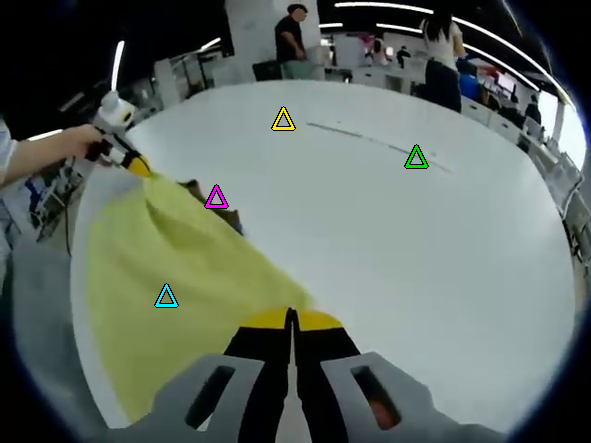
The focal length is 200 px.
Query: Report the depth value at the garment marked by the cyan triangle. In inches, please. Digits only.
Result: 5.2
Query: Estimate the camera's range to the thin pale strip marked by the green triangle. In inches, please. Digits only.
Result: 10.4
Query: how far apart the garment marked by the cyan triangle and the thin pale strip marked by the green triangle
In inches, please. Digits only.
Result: 14.9
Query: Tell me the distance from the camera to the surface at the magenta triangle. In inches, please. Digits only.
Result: 9.6
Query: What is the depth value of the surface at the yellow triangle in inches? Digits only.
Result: 16.6
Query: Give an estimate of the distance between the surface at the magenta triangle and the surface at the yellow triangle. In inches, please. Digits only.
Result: 11.4
